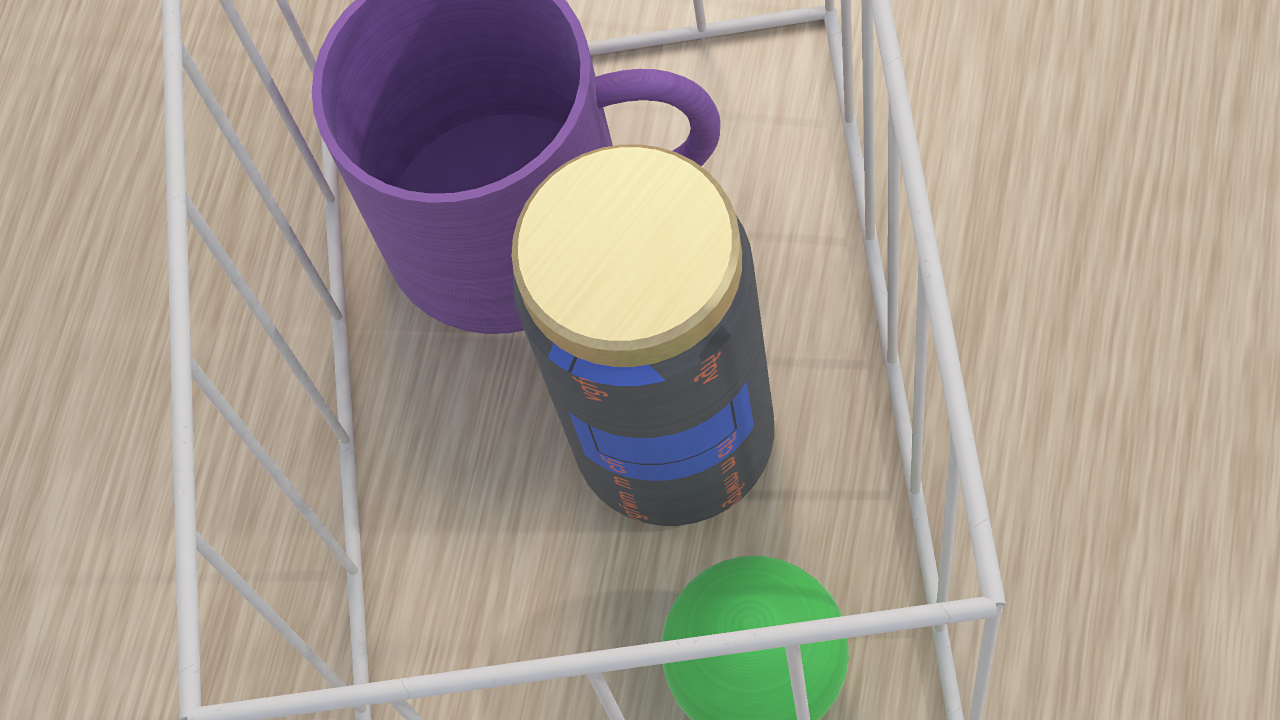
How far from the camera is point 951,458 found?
503 millimetres

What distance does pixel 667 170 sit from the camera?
1.838 feet

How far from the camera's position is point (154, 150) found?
752 millimetres

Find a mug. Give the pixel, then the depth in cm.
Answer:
(470,130), 73.6 cm

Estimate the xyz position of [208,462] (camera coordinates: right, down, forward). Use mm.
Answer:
(-146, 35, 701)

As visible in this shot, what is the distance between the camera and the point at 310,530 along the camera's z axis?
68.7cm

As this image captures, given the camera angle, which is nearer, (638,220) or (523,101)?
(638,220)

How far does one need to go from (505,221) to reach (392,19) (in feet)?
0.272

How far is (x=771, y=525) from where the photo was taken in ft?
2.201

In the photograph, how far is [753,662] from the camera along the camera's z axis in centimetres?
59.8

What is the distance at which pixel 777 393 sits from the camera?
0.689 m

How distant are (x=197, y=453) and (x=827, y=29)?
0.265 m

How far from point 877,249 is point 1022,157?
6.2 centimetres

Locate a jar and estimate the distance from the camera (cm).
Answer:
[647,331], 54.2 cm

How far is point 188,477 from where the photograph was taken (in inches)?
19.45

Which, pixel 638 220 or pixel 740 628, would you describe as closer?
pixel 638 220

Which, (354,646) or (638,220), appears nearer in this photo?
(638,220)

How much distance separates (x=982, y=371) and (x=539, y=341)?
0.604 feet

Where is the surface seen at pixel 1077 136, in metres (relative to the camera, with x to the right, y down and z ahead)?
(0.151, -0.077, 0.714)
